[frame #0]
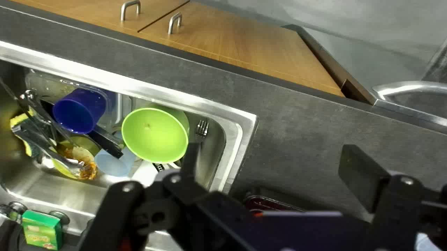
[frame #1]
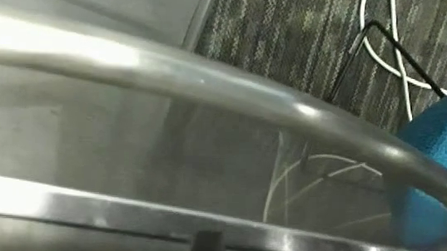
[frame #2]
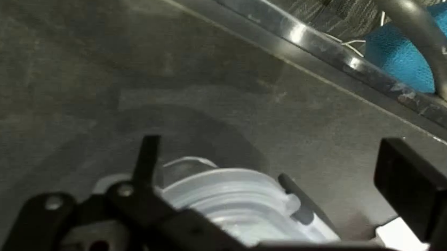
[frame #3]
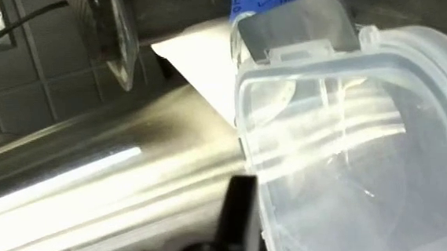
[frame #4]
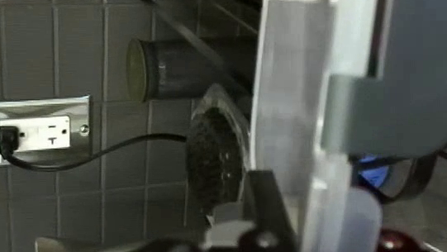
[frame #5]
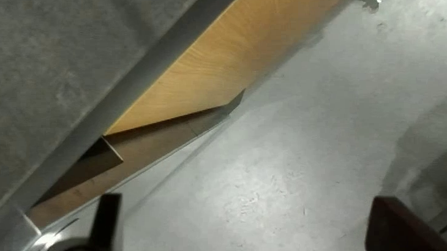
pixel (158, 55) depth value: 145 mm
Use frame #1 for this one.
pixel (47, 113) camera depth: 292 mm
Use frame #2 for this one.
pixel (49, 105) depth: 170 mm
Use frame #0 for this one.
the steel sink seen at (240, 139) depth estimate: 470 mm
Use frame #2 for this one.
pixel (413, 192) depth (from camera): 140 mm
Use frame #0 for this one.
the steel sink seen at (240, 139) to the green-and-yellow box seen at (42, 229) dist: 566 mm
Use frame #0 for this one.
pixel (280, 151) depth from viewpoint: 479 mm
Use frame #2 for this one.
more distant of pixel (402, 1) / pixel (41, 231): pixel (402, 1)
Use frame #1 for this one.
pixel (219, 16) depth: 1229 mm
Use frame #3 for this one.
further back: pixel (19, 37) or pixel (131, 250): pixel (19, 37)
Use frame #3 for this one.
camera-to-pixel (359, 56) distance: 208 mm
